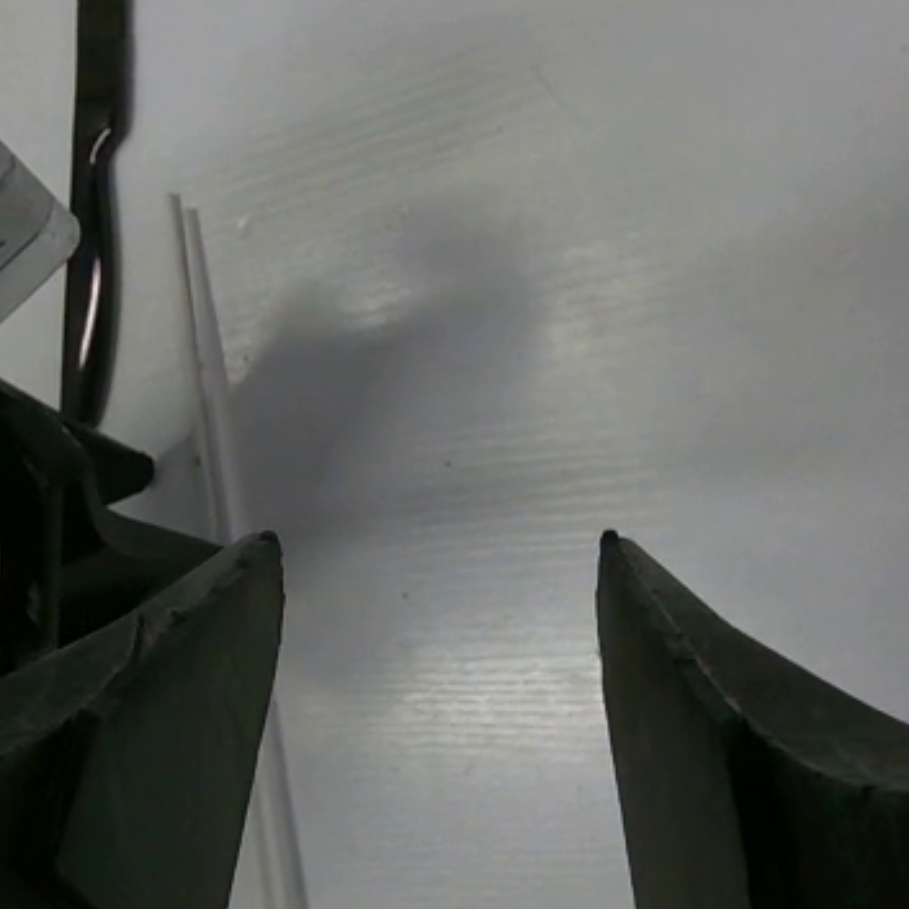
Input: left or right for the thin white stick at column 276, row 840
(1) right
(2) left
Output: 2
